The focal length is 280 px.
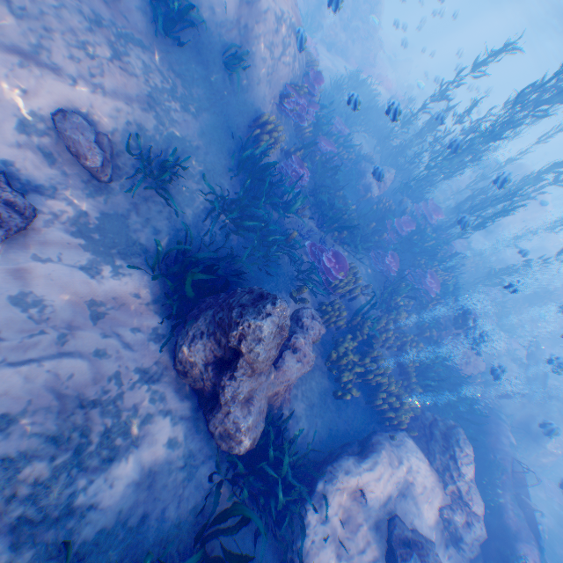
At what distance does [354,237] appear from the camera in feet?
36.7

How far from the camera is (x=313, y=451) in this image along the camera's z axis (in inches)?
254

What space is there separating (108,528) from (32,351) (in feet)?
8.03

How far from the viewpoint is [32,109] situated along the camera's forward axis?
4.90m

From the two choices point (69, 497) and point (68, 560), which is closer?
point (68, 560)

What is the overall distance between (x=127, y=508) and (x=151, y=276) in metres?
3.75

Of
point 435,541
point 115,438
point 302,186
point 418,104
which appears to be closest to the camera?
point 115,438

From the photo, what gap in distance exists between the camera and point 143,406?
447cm

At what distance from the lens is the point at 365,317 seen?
983 cm

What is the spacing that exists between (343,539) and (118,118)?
32.1ft

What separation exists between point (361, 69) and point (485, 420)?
24578 mm

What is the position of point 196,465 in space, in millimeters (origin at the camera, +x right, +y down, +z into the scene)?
(-1402, 3043, 4648)

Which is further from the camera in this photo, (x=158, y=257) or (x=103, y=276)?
(x=158, y=257)

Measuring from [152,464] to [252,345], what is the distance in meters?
2.27

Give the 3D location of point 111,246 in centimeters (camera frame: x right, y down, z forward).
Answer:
(-331, -68, 547)

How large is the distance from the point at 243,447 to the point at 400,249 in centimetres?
1094

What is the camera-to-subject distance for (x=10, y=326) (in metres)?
3.75

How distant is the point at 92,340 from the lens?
4.41m

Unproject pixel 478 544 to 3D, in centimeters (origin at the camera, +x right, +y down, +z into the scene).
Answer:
(552, 740, 791)

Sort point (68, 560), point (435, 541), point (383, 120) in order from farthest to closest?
point (383, 120) → point (435, 541) → point (68, 560)

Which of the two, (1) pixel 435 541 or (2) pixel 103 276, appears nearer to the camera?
(2) pixel 103 276

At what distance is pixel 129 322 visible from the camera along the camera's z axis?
5020 millimetres

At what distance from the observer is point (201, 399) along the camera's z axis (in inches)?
199
